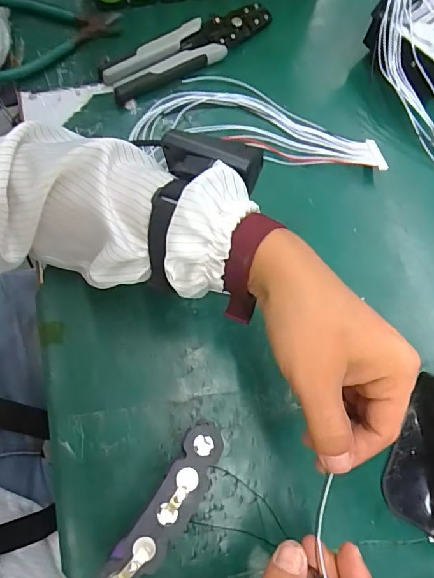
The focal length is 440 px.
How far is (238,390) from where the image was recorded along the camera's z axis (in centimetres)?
35.6

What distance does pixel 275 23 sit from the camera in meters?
0.505

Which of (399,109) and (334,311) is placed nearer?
(334,311)

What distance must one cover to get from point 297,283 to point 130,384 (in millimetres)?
172

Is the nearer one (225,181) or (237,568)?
(225,181)

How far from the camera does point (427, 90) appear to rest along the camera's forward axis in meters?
0.467

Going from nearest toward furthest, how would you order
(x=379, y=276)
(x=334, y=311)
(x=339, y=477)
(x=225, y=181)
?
1. (x=334, y=311)
2. (x=225, y=181)
3. (x=339, y=477)
4. (x=379, y=276)

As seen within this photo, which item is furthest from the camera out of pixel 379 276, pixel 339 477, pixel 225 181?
pixel 379 276

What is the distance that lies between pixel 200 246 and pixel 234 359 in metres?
0.130

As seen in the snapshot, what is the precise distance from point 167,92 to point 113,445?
0.336 meters

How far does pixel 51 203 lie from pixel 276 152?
22.7cm

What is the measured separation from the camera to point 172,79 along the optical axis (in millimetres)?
445

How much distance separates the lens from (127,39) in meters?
0.457

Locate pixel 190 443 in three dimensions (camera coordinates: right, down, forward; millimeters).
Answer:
(-16, 96, 271)

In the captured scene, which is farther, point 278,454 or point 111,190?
point 278,454

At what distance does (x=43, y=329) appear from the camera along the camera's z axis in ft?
1.174

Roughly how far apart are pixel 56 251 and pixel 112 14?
0.286 metres

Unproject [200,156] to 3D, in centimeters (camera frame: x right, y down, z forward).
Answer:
(-1.2, -9.2, 30.2)

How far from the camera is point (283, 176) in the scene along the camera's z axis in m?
0.425

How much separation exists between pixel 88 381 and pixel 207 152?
20.0 centimetres

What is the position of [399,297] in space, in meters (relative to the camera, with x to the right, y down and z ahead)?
(0.164, 0.008, 0.398)

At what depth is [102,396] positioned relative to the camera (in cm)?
34.5

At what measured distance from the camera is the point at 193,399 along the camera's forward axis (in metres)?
0.350
